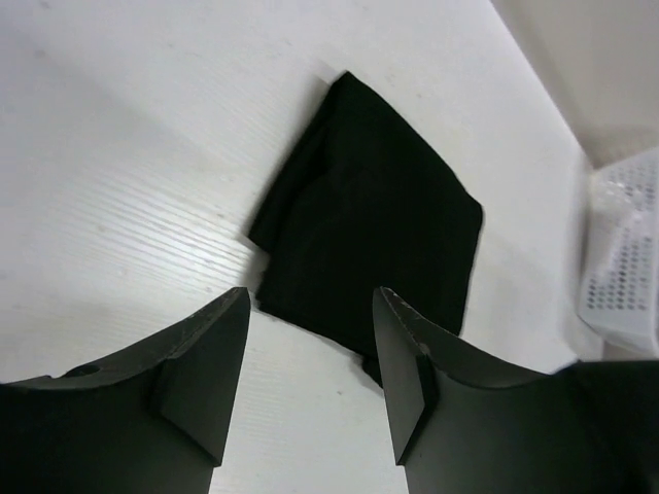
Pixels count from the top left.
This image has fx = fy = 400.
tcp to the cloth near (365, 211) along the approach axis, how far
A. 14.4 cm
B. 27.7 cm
A.
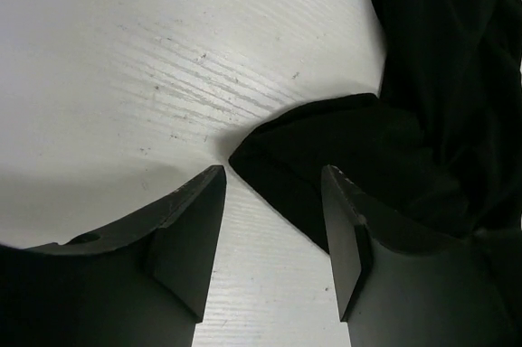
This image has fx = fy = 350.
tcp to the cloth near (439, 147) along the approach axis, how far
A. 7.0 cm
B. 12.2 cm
A.
